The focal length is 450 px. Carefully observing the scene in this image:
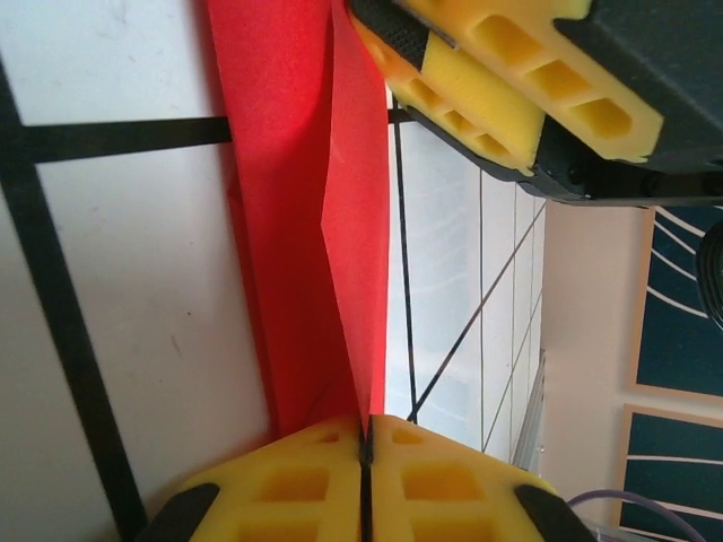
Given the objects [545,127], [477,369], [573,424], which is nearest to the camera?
[545,127]

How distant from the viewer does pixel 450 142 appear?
5.23 inches

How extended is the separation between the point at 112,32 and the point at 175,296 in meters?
0.035

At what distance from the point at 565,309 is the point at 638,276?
0.305 feet

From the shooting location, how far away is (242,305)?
78 millimetres

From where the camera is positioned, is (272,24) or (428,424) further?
(428,424)

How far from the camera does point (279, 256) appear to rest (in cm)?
8.2

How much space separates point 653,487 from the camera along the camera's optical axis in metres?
0.606

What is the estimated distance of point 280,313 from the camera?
0.277ft

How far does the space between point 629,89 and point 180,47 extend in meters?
0.067

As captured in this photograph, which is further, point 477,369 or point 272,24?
point 477,369

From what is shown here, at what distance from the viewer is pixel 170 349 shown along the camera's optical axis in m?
0.065

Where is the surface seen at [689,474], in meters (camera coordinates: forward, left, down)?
(0.579, -0.432, 0.264)

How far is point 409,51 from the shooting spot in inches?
3.78

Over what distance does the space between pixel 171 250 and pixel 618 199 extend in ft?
0.357

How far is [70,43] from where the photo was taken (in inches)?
1.97

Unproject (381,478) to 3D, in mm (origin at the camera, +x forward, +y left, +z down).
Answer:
(65, -3, 30)

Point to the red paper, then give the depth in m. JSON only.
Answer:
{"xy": [299, 226], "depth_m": 0.084}
